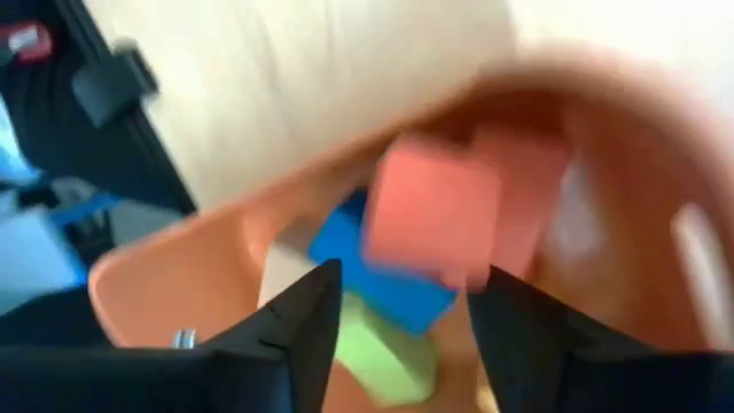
Report fingertip-to-blue block located at (411, 299) range. Measure in centimeters. Return JSON.
Answer:
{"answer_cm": 4.7}
Forward gap along the tool axis between gripper tips and the red block located at (529, 156)? Measure in centimeters. Return JSON.
Answer:
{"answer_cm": 2.7}
What's the left-right and up-down distance between where the gripper is pointing and the red block located at (529, 156)? Measure in centimeters. Return JSON. Use signs: + is left and up.
Answer:
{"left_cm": -4.3, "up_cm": 2.8}
How should I move — left/right, up/down — so the gripper aims at the green block located at (388, 357)? Measure in centimeters. Return JSON. Positive means left and up.
Answer:
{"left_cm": 0.2, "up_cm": -6.7}
